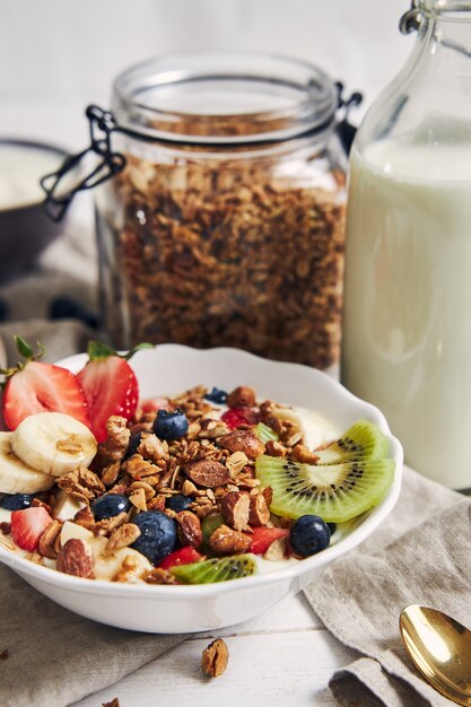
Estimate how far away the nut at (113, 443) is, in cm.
57.7
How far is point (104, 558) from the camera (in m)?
0.531
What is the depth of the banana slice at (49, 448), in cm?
57.1
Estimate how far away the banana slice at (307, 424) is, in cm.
61.5
